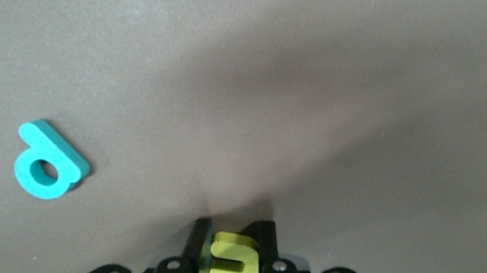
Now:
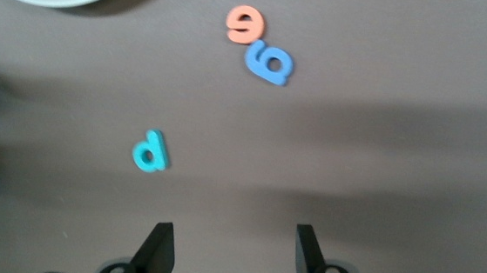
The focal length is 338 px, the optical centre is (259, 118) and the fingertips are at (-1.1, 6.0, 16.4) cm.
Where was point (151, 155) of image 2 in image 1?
[49, 166]
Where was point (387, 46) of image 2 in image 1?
out of view
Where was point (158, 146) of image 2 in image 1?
[54, 144]
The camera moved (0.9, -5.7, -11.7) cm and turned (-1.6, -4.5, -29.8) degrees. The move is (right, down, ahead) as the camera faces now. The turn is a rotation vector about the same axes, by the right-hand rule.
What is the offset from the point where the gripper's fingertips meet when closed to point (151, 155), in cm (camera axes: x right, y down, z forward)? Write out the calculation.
In image 1: (49, 166)
Lens distortion: small
Corrected for the turn = (49, 166) rotated by (1.6, 4.5, 29.8) degrees = (89, 56)
Disparity in y = 56 − 155 = -99 px
Pixels from centre = 56 − 118 = -62 px
Depth = (focal length × move down − pixels from centre × move ahead) ÷ disparity = (338 × (-5.7) − (-62) × (-11.7)) ÷ (-99) = (-1926.6 − 725.4) ÷ (-99) = -2652 ÷ (-99) = 26.8 cm
Right of the camera = (x − centre x) × depth ÷ focal length = (151 − 259) × 26.8 ÷ 338 = -8.6 cm
Down from the camera = (y − centre y) × depth ÷ focal length = (155 − 118) × 26.8 ÷ 338 = 2.9 cm
Offset = (right, down, depth) − fingertips = (-8.6, 2.9, 26.8) − (-1.1, 6.0, 16.4) = (-7.5, -3.1, 10.4) cm
Between the fingers? no
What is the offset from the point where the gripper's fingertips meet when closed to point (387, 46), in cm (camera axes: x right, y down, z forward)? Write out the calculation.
In image 1: out of view, so can't triangulate
Estimated depth ≈ 23.2 cm
Right of the camera = (x − centre x) × depth ÷ focal length = (387 − 259) × 23.2 ÷ 338 = 8.8 cm
Down from the camera = (y − centre y) × depth ÷ focal length = (46 − 118) × 23.2 ÷ 338 = -4.9 cm
Offset = (right, down, depth) − fingertips = (8.8, -4.9, 23.2) − (-1.1, 6.0, 16.4) = (9.9, -10.9, 6.8) cm
Between the fingers? no
